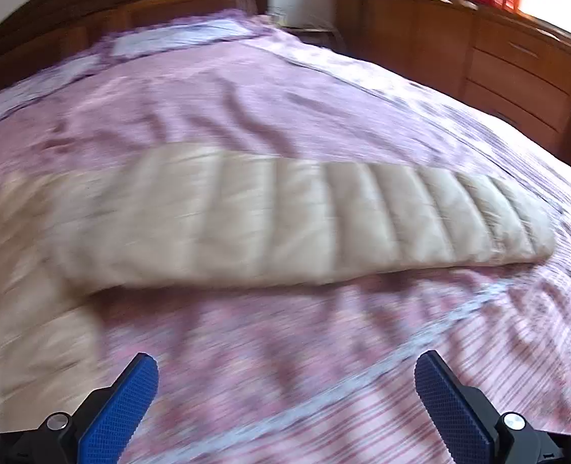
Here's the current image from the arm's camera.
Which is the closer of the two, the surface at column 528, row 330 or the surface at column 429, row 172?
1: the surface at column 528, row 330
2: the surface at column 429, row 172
1: the surface at column 528, row 330
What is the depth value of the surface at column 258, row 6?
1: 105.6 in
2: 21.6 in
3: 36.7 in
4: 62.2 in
4: 62.2 in
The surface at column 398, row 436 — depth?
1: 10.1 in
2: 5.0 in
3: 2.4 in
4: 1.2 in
2: 5.0 in
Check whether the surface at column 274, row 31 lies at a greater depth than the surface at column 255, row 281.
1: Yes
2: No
1: Yes
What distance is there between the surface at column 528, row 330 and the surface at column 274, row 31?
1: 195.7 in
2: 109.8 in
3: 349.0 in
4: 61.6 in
4: 61.6 in
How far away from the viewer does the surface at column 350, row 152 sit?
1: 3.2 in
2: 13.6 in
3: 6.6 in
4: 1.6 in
2: 13.6 in
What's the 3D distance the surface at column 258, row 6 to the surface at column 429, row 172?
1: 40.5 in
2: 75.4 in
2: 75.4 in
